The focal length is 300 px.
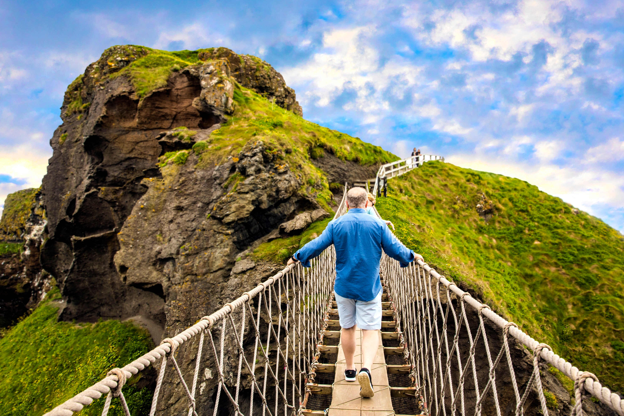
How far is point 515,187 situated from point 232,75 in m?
20.1

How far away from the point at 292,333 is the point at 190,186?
650 centimetres

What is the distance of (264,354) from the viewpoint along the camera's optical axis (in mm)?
3254

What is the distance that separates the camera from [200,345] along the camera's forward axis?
2.33 meters

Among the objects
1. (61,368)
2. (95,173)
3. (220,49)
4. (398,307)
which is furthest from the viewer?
(220,49)

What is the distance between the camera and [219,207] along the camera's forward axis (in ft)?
29.6

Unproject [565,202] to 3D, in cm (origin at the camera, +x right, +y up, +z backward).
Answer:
(1505, 33, -1721)

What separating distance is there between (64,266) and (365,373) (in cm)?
1981

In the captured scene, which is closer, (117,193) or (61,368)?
(61,368)

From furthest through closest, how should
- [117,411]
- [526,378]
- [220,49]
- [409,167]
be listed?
[220,49]
[409,167]
[117,411]
[526,378]

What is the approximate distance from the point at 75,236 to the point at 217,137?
906 cm

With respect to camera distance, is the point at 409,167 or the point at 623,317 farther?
the point at 409,167

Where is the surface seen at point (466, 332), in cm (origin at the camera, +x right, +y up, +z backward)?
(403, -322, -775)

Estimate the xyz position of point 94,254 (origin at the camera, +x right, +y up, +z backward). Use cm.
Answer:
(-1024, -216, -1485)

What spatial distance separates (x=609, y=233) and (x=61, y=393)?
25120 mm

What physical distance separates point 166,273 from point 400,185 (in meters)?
11.5

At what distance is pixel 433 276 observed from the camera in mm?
3352

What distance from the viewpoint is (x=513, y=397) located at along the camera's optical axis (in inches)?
285

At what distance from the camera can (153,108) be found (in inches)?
559

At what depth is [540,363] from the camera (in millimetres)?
1743

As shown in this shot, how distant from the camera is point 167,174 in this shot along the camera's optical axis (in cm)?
1073

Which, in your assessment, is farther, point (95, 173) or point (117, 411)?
point (95, 173)

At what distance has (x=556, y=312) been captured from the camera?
38.8ft
